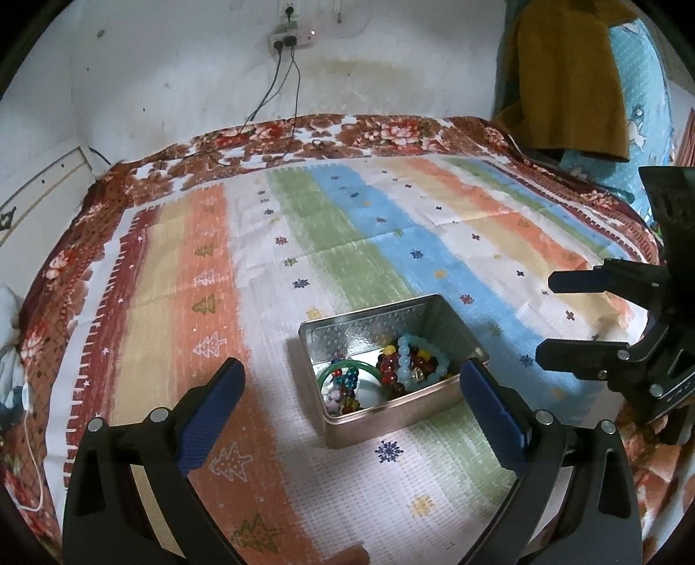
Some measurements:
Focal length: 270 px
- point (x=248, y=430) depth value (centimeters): 20.2
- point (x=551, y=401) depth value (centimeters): 21.5
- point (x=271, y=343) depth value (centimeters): 28.0
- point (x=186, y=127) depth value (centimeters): 80.1
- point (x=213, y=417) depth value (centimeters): 7.9
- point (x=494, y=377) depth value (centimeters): 25.2
